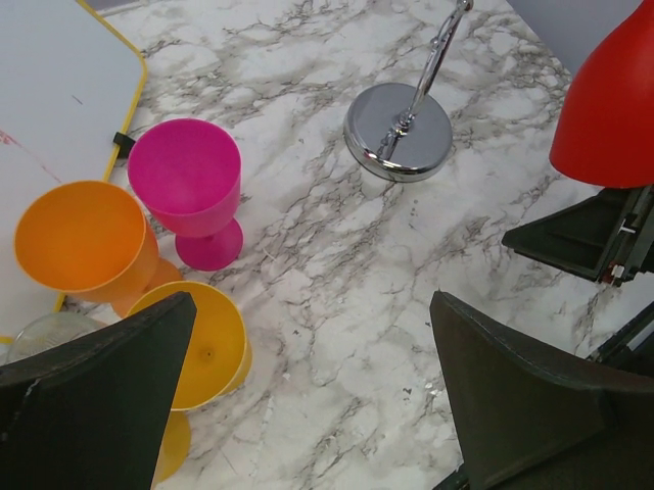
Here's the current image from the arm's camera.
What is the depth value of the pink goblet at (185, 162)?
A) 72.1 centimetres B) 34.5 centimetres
B

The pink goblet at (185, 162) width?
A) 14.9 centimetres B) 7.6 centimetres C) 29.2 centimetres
B

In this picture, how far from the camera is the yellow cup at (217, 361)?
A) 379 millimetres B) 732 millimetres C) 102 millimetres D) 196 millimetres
A

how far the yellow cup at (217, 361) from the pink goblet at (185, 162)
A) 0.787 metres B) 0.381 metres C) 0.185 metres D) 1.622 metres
C

